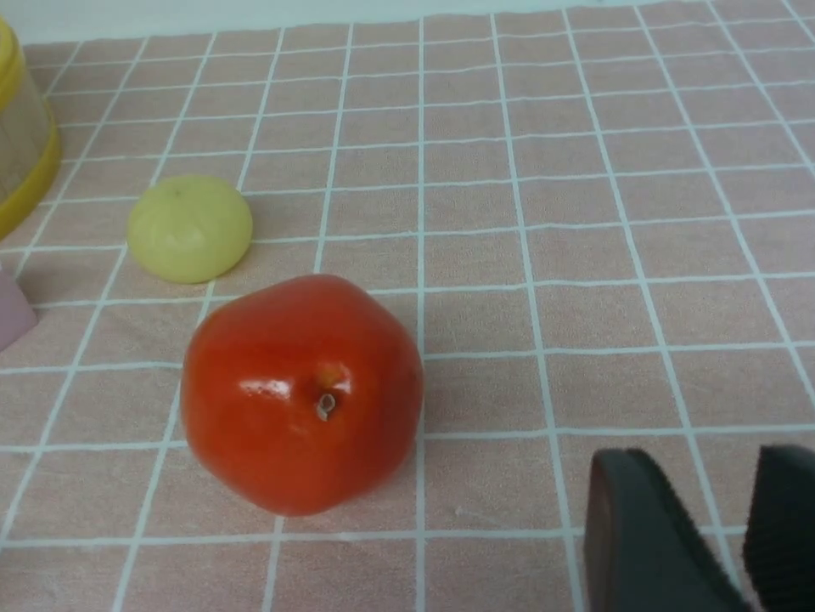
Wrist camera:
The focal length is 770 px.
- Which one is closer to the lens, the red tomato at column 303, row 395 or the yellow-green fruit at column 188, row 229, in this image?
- The red tomato
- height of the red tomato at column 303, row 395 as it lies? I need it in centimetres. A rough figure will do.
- Roughly 7 cm
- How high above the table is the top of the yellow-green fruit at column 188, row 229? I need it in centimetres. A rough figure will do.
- Roughly 4 cm
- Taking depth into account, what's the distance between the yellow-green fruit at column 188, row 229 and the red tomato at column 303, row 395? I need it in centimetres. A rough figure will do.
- Roughly 15 cm
